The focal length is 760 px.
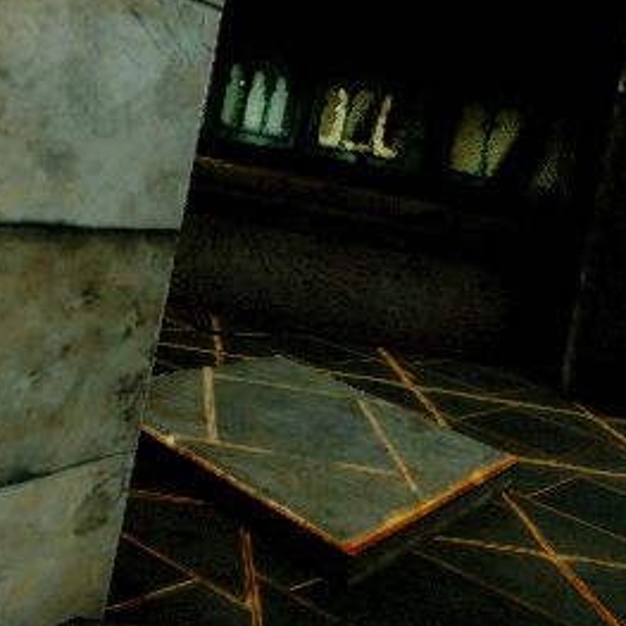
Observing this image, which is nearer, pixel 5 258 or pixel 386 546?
pixel 5 258

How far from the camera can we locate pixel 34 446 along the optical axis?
0.97 meters

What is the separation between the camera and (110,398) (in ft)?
3.44

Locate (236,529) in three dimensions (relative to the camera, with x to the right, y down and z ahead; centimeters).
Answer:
(-21, 54, 219)

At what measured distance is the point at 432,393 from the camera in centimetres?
380

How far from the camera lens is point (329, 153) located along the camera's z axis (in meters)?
21.5

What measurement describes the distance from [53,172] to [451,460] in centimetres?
210

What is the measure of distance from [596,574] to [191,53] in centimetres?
205

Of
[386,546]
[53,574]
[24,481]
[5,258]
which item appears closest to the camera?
[5,258]

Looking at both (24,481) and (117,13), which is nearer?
(117,13)

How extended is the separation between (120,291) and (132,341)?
8 cm

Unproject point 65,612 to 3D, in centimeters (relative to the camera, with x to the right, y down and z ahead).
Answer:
(-34, 38, 111)

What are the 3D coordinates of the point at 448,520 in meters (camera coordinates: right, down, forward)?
(0.39, 0.57, 2.49)

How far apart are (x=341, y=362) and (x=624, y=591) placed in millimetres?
1798

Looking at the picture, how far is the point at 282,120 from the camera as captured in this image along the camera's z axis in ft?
71.1

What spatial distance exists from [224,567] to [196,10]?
57.3 inches

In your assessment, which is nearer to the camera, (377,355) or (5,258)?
(5,258)

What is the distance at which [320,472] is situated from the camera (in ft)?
7.82

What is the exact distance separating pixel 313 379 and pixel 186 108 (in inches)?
90.3

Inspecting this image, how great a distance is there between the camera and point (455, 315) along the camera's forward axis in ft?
15.4

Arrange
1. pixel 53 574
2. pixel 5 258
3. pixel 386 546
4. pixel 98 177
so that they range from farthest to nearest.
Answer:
1. pixel 386 546
2. pixel 53 574
3. pixel 98 177
4. pixel 5 258

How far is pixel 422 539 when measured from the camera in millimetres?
2362

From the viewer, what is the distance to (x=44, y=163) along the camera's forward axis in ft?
2.75
